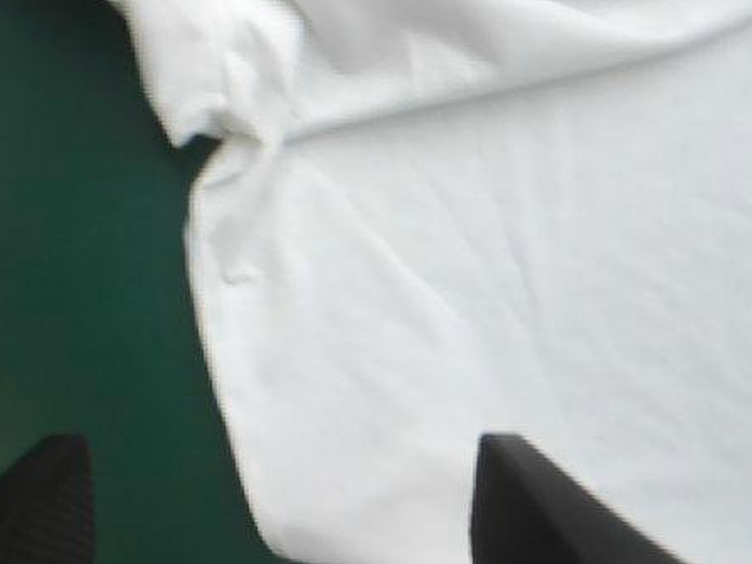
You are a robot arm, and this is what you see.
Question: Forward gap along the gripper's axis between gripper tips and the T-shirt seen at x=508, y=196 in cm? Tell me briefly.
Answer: About 23.4 cm, forward only.

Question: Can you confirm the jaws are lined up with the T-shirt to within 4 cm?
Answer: no

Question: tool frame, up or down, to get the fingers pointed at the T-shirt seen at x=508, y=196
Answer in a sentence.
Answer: The gripper should go down.

